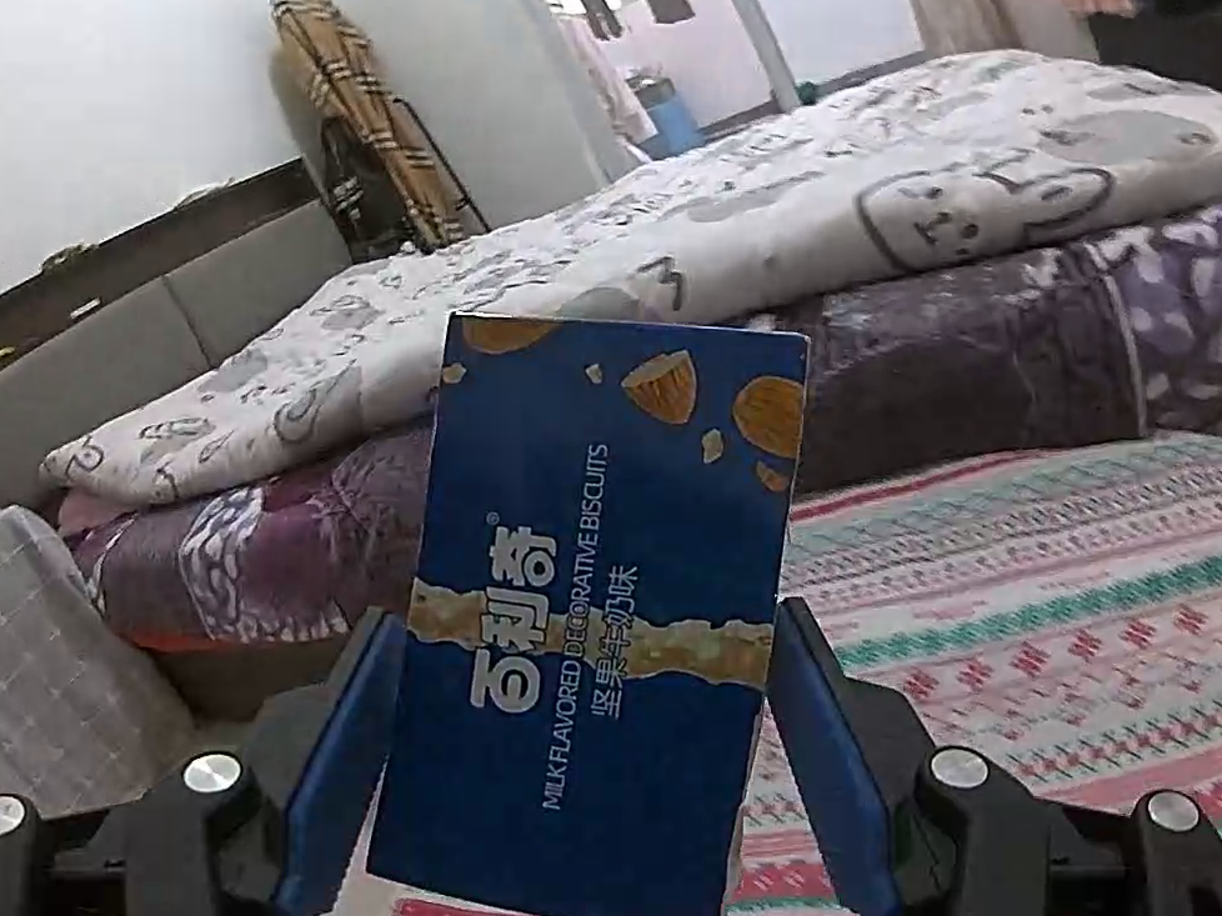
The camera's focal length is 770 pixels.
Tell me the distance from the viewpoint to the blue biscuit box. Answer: 105 mm.
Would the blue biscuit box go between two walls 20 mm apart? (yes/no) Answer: no
